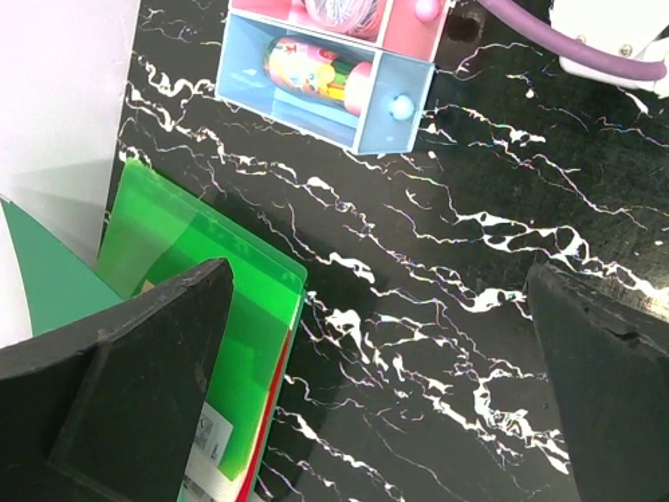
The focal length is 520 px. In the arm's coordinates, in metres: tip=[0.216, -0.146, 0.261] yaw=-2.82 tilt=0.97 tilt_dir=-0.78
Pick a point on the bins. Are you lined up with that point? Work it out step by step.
Bins: at (424, 31)
Going straight down, the gripper lands at: (582, 218)
Offset right in the image ≈ -0.114 m
Offset up in the image ≈ 0.137 m
Image right, in the arm's axes = (cos(yaw), sin(yaw)) = (cos(-2.82), sin(-2.82)) = (-0.949, -0.316)
Image up, in the arm's axes = (-sin(yaw), cos(yaw)) = (0.316, -0.949)
Move = offset right * image right + offset up * image up = -0.114 * (-0.949, -0.316) + 0.137 * (0.316, -0.949) = (0.151, -0.094) m
Target = tip + move = (0.216, -0.146) + (0.151, -0.094) = (0.367, -0.240) m
Distance to move = sqrt(0.151^2 + (-0.094)^2) = 0.178 m
Lined up (within 0.02 m)? 0.178 >= 0.02, so no
